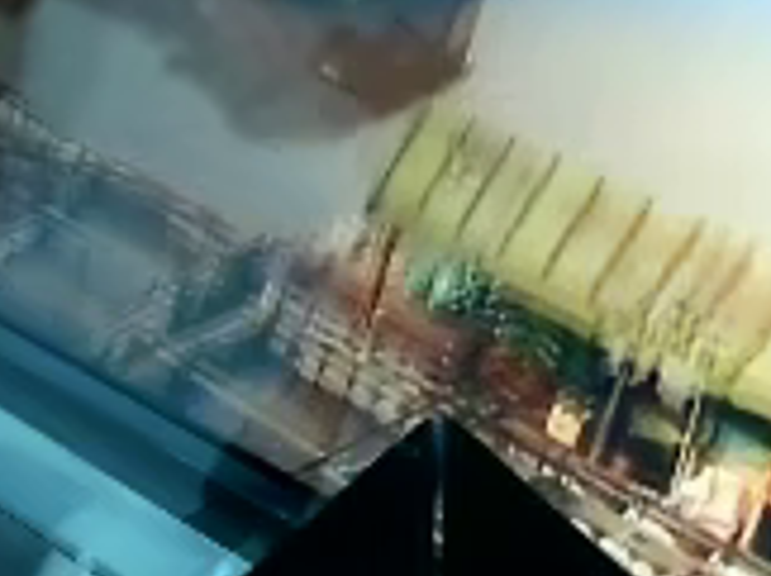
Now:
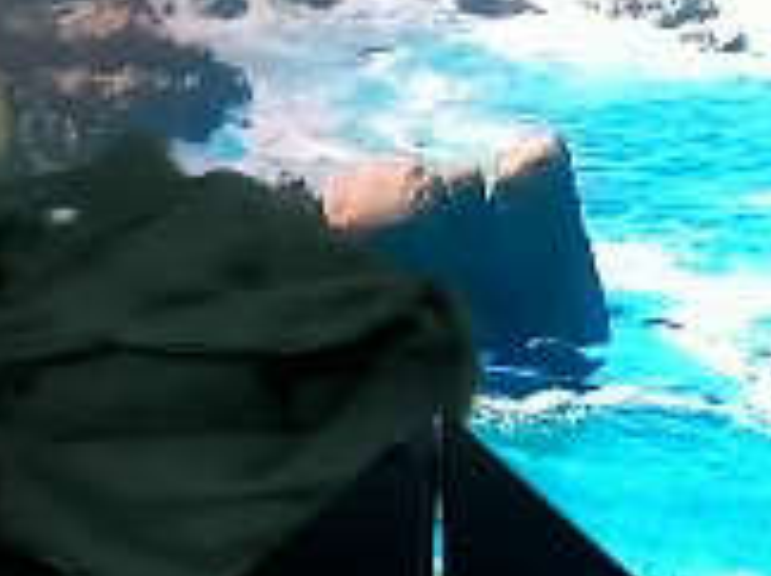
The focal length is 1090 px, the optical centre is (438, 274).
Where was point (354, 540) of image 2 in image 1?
on the gripper
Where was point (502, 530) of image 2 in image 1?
on the gripper
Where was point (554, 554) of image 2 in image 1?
on the gripper
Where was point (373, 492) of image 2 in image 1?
on the gripper
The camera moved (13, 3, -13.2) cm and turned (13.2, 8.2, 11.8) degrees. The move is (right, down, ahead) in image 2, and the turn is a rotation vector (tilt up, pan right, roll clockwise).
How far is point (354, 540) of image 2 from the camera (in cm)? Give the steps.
Match in image 1: it moves with the camera, so can't triangulate
Estimated depth: about 14.3 cm
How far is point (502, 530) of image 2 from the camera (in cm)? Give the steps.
Match in image 1: it moves with the camera, so can't triangulate
Estimated depth: about 14.6 cm
